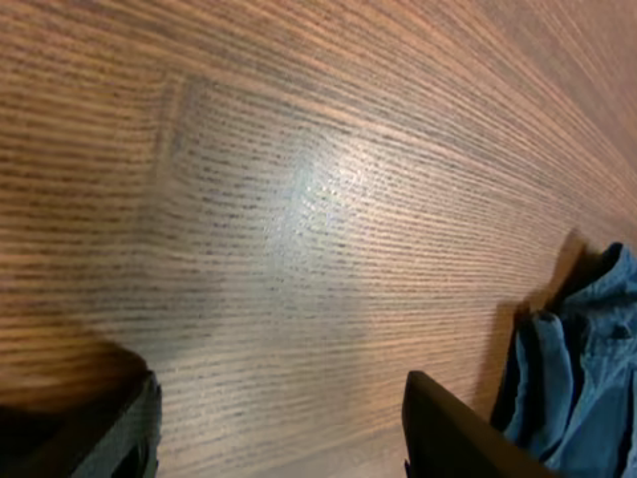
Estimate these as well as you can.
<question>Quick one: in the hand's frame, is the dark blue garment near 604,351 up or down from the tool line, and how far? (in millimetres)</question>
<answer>Go 88 millimetres down.</answer>
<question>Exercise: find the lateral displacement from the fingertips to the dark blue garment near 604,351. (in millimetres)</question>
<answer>178 millimetres right or so.</answer>
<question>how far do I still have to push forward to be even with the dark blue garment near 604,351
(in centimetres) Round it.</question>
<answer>12 centimetres forward.</answer>
